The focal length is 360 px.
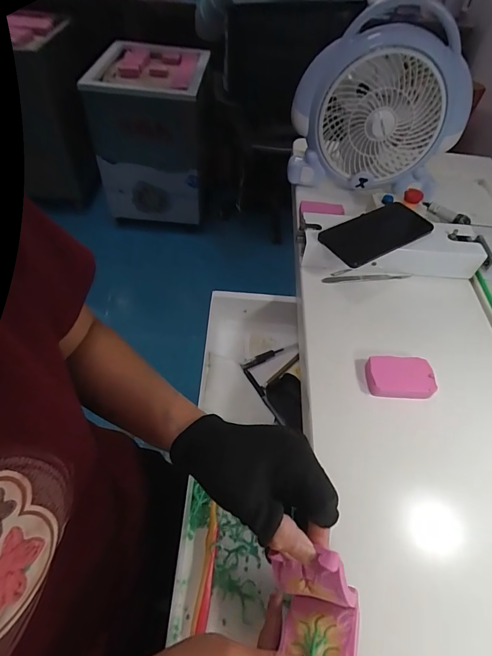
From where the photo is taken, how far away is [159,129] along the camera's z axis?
1.313 meters

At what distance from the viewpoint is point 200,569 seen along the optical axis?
391 mm

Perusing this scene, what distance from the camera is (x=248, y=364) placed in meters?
0.549

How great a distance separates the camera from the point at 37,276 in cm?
96.9

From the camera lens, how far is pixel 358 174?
0.625 m

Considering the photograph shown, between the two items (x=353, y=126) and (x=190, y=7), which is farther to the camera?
(x=190, y=7)

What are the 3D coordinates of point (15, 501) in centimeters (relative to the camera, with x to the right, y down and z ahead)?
(-13.5, 10.2, 21.2)

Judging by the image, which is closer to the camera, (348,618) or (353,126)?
(348,618)

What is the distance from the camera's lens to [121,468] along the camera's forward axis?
470 millimetres

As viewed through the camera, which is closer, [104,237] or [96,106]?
[96,106]

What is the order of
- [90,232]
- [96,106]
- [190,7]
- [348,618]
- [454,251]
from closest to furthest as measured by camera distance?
[348,618] → [454,251] → [96,106] → [190,7] → [90,232]

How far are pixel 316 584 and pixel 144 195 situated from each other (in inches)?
63.54

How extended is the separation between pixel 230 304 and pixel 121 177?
121.4cm

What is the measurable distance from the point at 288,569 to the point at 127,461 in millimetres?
305

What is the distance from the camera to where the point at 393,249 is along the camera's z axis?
19.85 inches

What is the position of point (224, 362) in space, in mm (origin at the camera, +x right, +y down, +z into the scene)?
(-32, 51, 536)

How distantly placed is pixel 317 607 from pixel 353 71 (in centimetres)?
65.8

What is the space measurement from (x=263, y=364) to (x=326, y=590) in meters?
0.339

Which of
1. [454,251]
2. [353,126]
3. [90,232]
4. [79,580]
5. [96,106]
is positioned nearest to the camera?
[79,580]

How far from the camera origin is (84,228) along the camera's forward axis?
1.747 metres

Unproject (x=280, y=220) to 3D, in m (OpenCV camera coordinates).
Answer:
(0.156, -0.491, 1.654)

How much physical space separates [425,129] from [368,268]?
0.256 meters

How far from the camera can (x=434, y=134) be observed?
0.577m
